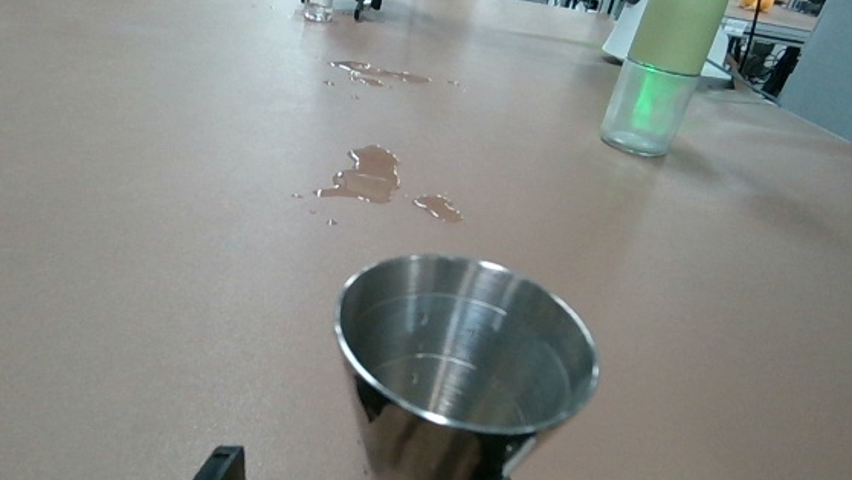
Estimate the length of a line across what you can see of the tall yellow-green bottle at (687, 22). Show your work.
Real span ≈ 6.8 cm
Edges: (646, 6), (715, 33)
Apparent span = √((715 − 646)² + (33 − 6)²) = 74 px
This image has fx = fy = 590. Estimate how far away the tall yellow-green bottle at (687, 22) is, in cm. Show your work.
Depth = focal length × real span ÷ apparent span = 590 × 6.8 ÷ 74 = 54.2 cm
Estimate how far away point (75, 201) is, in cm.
34.9
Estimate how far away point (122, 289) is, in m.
0.29
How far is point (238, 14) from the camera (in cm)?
87.4
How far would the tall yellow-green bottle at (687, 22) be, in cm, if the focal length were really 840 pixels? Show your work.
Depth = focal length × real span ÷ apparent span = 840 × 6.8 ÷ 74 = 77.2 cm
